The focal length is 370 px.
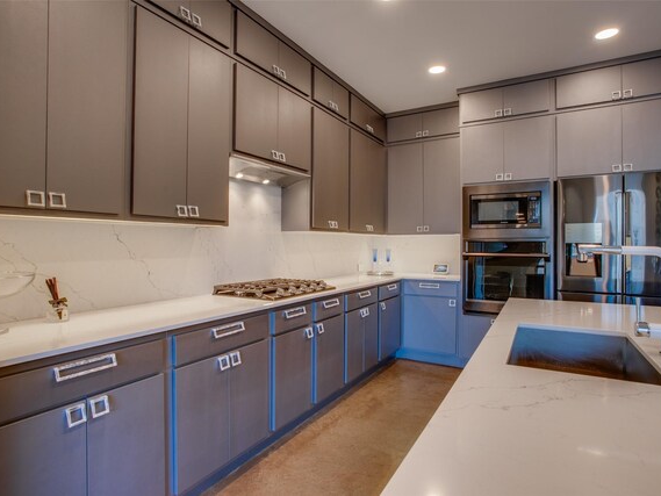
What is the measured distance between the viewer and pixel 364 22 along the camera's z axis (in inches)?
101

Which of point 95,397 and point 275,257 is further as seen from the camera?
point 275,257

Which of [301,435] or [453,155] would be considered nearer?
[301,435]

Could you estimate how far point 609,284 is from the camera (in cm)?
293

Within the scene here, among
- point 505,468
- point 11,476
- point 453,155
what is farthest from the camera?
point 453,155

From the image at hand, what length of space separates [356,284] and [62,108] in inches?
94.1

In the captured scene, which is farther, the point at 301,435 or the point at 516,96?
the point at 516,96

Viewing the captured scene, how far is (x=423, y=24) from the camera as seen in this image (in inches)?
101

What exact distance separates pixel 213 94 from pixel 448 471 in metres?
2.22

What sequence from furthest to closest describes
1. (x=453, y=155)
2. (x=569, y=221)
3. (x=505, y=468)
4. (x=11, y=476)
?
1. (x=453, y=155)
2. (x=569, y=221)
3. (x=11, y=476)
4. (x=505, y=468)

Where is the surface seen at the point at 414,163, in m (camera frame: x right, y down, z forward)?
(0.96, -0.97, 4.26)

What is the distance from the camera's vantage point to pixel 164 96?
1960 mm

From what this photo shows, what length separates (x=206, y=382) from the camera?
184cm

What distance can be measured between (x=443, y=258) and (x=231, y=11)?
3.26m

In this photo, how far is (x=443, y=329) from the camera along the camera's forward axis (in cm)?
377

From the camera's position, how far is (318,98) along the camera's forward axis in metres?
3.17

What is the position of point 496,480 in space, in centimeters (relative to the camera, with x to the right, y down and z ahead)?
(27, 38, 60)

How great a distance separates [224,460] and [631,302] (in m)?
3.11

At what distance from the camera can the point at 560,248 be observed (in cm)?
317

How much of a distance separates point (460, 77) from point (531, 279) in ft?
6.38

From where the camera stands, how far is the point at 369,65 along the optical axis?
10.5ft

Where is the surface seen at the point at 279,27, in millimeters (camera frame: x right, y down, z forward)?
(-356, -1552, 2640)

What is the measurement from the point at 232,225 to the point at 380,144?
2.19m
